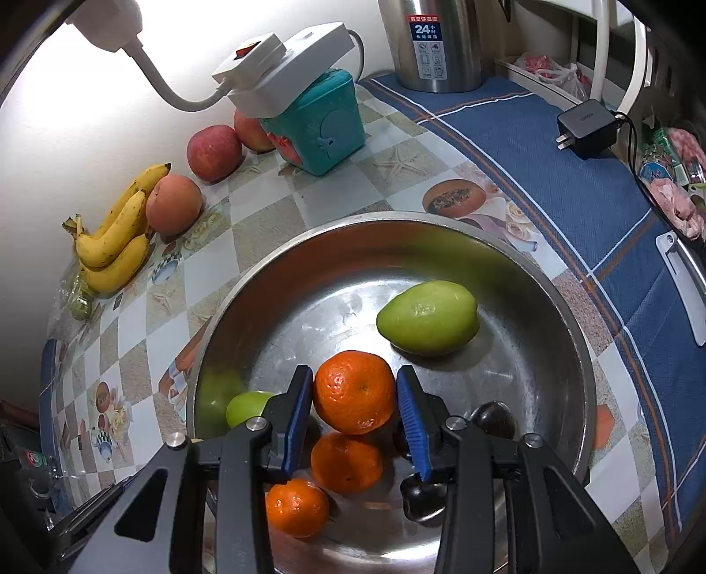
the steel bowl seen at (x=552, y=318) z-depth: 11.3 centimeters.
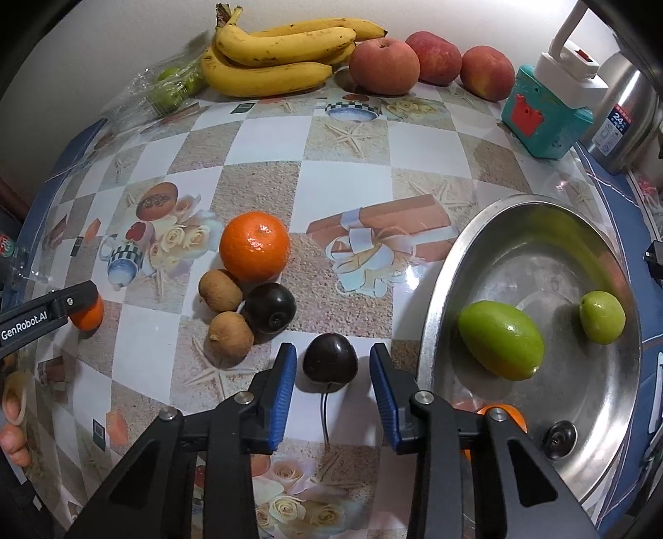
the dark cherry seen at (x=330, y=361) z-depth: 11.6 centimeters.
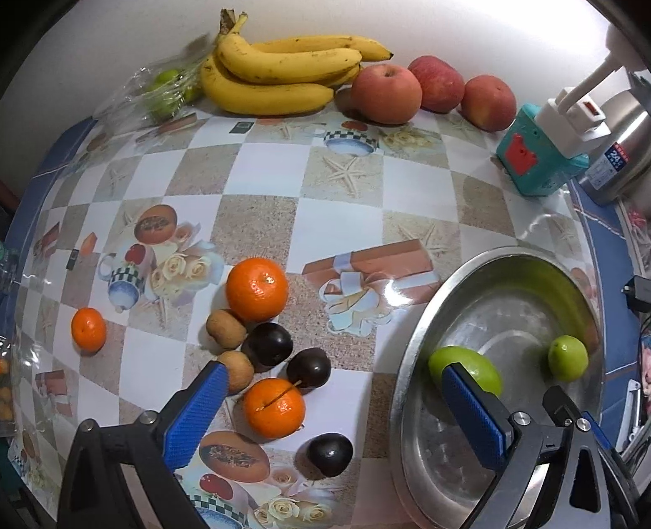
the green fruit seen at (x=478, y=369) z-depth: 12.6 centimeters.
